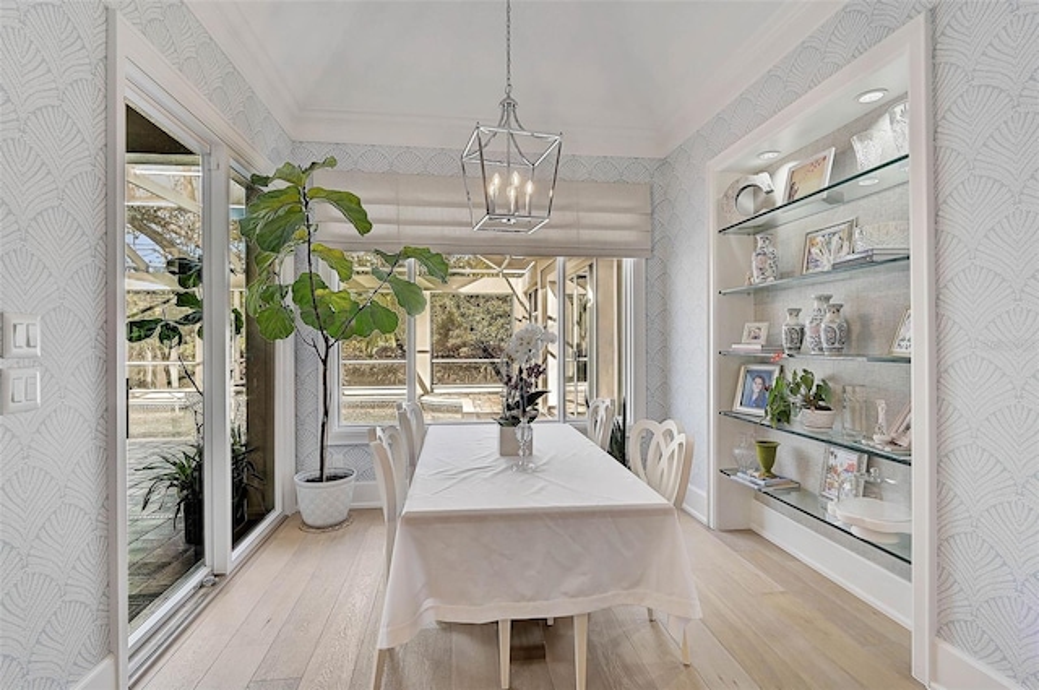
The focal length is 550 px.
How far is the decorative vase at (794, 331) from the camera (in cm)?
283.0
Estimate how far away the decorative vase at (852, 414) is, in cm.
265.7
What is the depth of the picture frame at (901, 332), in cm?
229.3
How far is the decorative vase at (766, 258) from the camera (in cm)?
312.5
